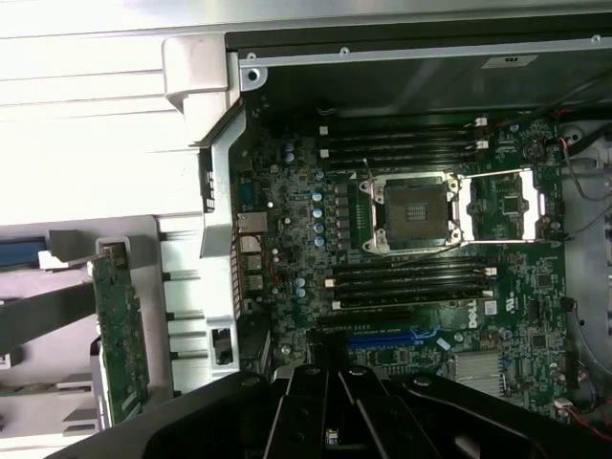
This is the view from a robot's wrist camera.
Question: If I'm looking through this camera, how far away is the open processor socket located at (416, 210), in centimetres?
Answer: 35.1 cm

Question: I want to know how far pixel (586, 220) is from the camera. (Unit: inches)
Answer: 14.1 in

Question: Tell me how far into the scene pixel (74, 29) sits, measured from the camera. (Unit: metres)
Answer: 0.360 m

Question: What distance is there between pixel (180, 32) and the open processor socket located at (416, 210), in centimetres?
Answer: 28.3 cm

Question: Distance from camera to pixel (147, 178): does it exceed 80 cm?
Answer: Nope

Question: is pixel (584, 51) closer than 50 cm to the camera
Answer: Yep

